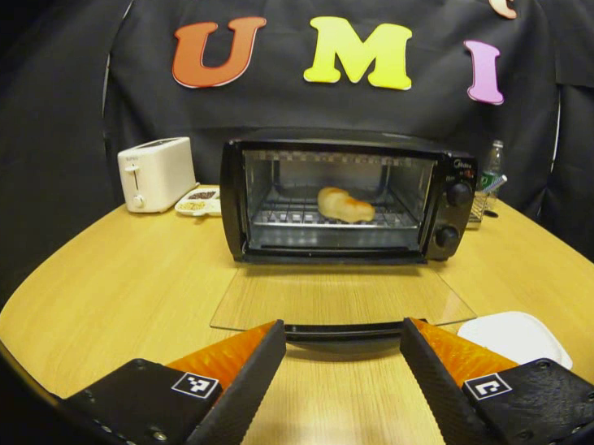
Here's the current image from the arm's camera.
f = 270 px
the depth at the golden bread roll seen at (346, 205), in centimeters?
Approximately 34.2 centimeters.

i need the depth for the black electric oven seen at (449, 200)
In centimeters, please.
Approximately 28.0 centimeters.

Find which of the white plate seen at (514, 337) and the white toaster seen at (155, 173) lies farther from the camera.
The white toaster.

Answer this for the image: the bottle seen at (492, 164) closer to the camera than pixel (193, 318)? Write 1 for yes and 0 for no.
0

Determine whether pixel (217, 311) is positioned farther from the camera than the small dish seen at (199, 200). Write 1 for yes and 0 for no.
0

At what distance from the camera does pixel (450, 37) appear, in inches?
Approximately 21.9 inches.

